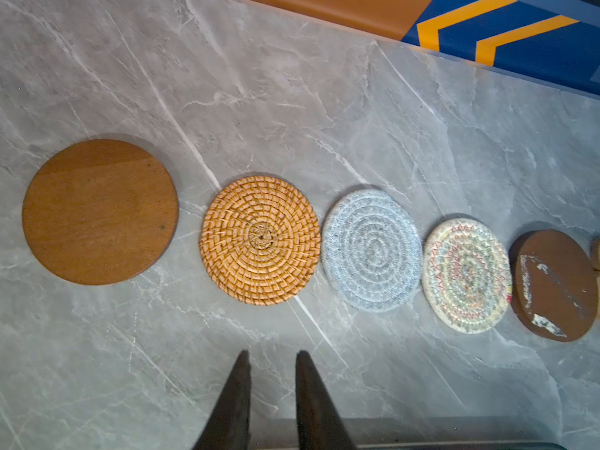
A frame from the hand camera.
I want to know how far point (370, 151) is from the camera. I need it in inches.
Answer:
10.9 in
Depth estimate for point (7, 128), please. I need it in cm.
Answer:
18.4 cm
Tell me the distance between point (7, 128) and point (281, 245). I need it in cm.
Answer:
24.2 cm
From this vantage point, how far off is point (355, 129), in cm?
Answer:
27.5 cm
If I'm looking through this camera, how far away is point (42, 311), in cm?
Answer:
17.8 cm
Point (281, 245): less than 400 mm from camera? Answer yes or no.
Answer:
yes
